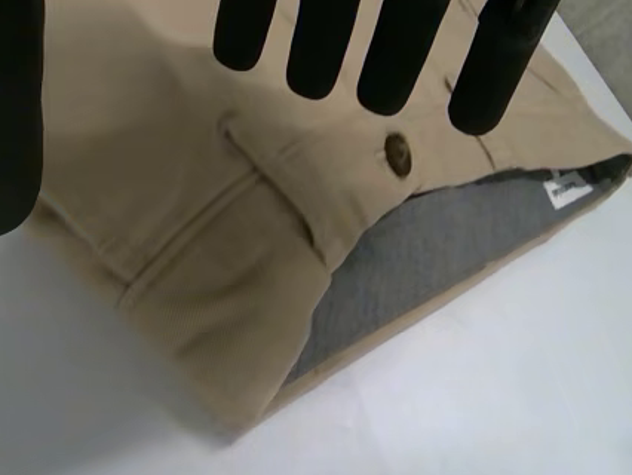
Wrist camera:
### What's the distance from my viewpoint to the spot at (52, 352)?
Approximately 8.5 in

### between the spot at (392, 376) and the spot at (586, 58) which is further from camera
The spot at (586, 58)

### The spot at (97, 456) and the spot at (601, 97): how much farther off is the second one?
Approximately 16.2 in

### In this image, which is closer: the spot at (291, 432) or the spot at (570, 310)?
The spot at (291, 432)

